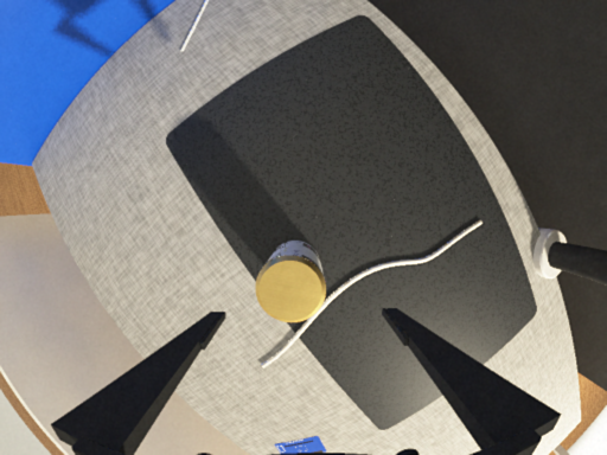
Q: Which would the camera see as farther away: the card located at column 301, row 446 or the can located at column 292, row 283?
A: The card.
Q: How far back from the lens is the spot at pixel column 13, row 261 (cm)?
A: Approx. 35.2 cm.
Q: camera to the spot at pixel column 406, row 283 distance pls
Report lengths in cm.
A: Approx. 36.4 cm.
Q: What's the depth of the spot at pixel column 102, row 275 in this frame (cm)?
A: Approx. 37.1 cm.
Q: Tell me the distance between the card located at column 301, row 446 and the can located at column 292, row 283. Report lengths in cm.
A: Approx. 38.4 cm.
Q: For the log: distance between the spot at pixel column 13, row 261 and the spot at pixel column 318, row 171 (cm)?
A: Approx. 68.5 cm.
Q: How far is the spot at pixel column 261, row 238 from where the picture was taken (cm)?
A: Approx. 36.2 cm.
